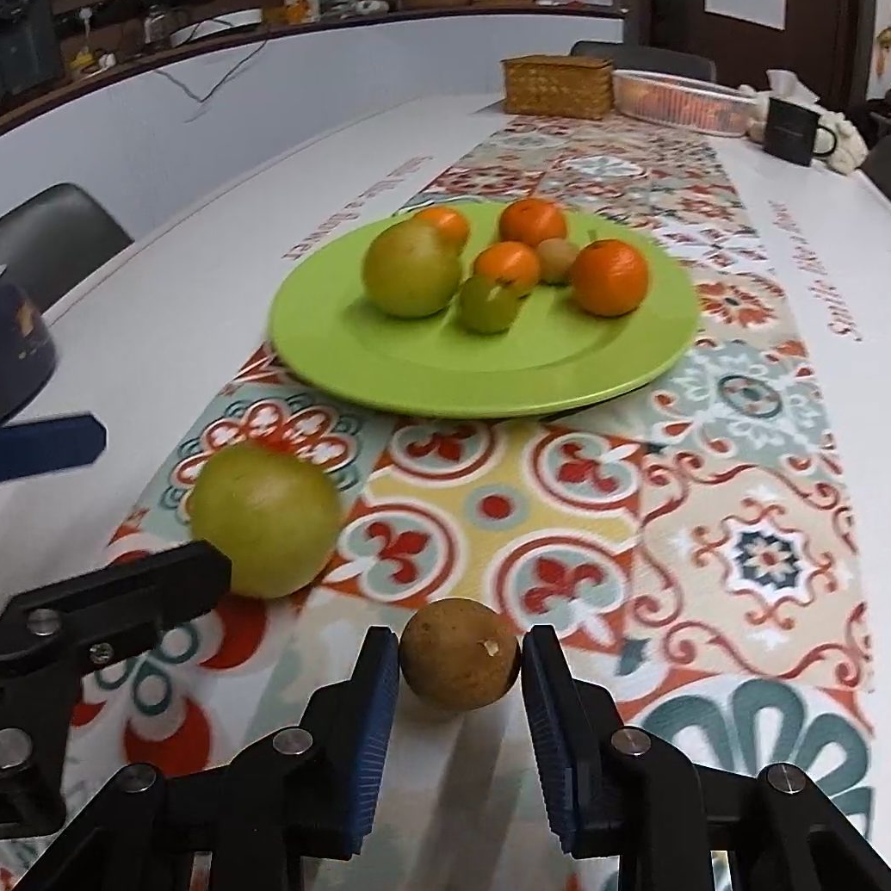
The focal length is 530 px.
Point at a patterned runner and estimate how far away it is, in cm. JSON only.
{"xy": [754, 527], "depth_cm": 17.1}
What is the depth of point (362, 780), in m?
0.072
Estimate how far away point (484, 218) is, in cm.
31.3
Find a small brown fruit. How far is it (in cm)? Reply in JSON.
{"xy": [461, 653], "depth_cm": 11.1}
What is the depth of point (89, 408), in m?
0.248
